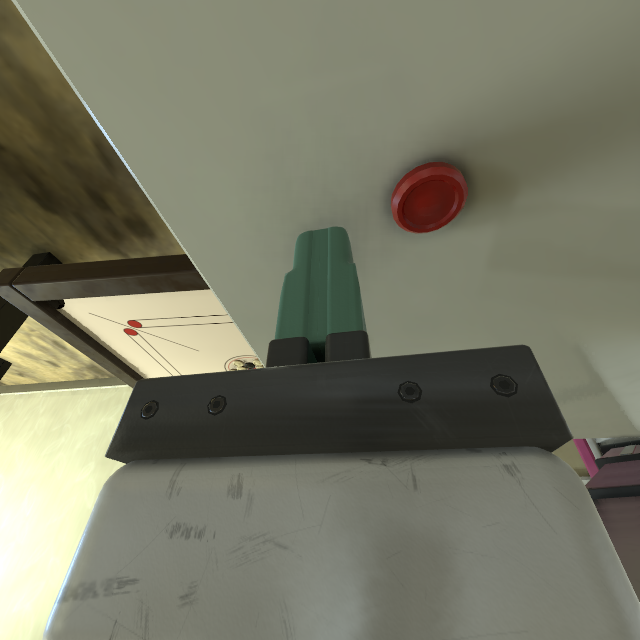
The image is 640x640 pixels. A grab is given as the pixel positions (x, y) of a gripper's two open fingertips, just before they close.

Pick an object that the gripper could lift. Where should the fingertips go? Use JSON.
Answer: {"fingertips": [[369, 223], [493, 163]]}

